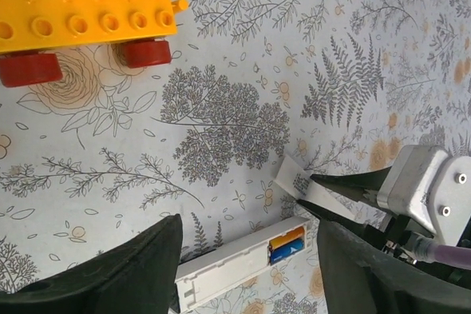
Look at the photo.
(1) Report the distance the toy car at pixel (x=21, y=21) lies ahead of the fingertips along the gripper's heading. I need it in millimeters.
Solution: Around 71 millimeters.
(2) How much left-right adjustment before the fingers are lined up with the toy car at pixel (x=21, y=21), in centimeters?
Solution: Left: 10.3 centimeters.
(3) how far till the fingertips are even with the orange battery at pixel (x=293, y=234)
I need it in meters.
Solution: Around 0.089 meters.
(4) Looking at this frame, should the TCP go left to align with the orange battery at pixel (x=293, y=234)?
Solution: No.
